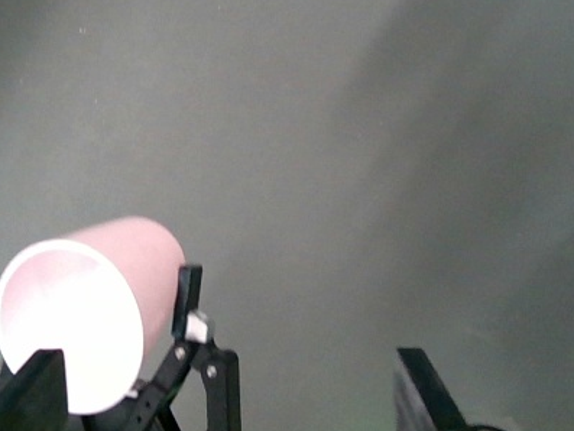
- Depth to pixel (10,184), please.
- 69.5 cm
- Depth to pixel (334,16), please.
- 58.0 cm
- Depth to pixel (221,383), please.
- 31.0 cm
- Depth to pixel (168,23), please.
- 59.6 cm
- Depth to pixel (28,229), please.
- 72.1 cm
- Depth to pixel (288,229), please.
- 69.2 cm
